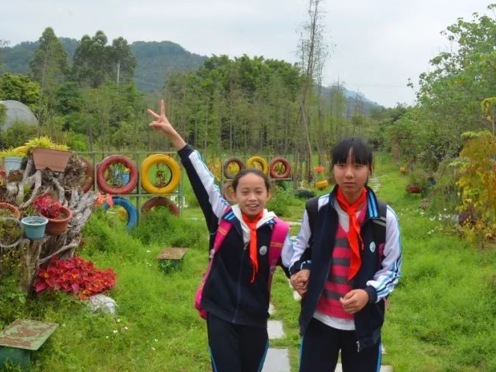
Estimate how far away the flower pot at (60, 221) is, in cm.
438.1
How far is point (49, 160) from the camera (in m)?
5.191
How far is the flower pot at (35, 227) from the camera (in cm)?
409.0
